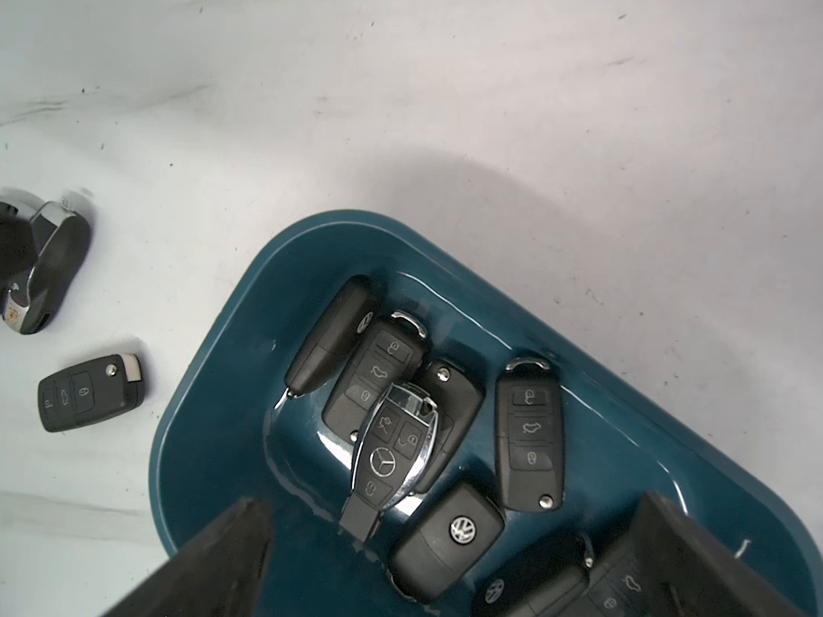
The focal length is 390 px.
Operator: distance left right from fingers to the storage box at pixel x=201, y=434 in centimeters?
Robot: Left by 11.1 centimeters.
Operator: I'm aiming for the car key at pixel x=390, y=452: left or right from here?
Robot: Left.
Operator: What depth does the camera see the storage box at pixel x=201, y=434 at in centimeters?
Robot: About 16.8 centimeters.
Operator: How far forward of the tool tip is the car key at pixel x=390, y=452, along the tool axis in centimeters?
Robot: About 6.8 centimeters.
